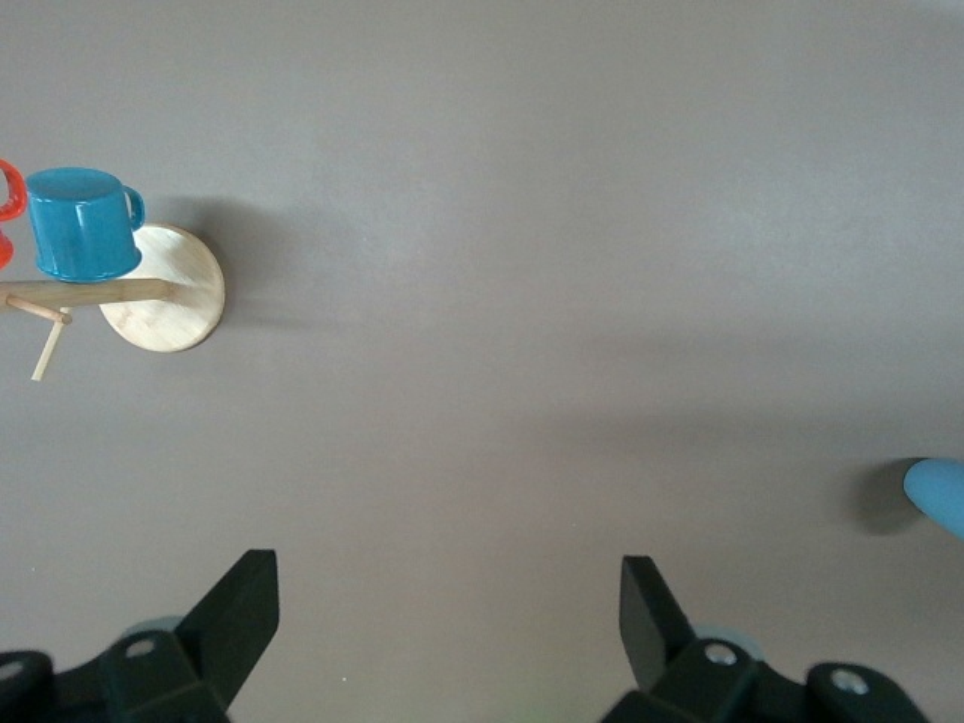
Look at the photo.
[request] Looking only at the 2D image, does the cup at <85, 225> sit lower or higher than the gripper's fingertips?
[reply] The cup at <85, 225> is higher in the 2D image.
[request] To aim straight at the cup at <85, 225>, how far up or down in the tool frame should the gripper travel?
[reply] Should be 14.7 cm up.
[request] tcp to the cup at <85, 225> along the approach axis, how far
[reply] Still 29.5 cm.
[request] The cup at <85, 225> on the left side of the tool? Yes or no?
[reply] yes
